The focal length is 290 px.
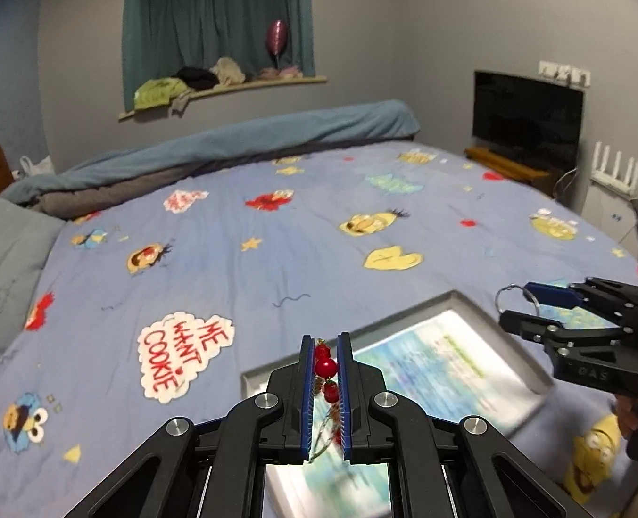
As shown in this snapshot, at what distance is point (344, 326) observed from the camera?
0.373 m

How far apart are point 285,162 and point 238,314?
2.511 feet

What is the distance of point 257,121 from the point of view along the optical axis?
106.6 centimetres

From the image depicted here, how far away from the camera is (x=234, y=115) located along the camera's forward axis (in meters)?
1.929

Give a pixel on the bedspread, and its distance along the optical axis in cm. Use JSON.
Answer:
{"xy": [232, 267], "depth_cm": 50.6}

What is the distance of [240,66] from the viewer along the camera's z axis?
7.001 feet

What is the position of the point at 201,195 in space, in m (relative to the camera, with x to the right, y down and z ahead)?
(-0.360, -0.197, 0.822)

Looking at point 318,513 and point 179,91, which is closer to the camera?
point 318,513

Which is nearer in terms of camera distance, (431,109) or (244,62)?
(431,109)

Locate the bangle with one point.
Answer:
(508, 298)

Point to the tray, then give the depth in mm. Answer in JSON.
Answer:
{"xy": [467, 341], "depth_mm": 321}

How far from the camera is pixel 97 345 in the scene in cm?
35.0

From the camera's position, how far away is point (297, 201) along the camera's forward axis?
72.1cm

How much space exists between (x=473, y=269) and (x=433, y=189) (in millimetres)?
357

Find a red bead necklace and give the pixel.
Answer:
[325,368]

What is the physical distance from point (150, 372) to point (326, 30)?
8.190ft

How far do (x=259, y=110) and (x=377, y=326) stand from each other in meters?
2.115

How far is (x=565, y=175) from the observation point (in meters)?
0.991

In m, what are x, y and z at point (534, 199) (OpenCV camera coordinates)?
(0.625, -0.184, 0.661)

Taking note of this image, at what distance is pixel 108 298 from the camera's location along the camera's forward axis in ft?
1.467

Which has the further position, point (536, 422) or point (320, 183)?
point (320, 183)
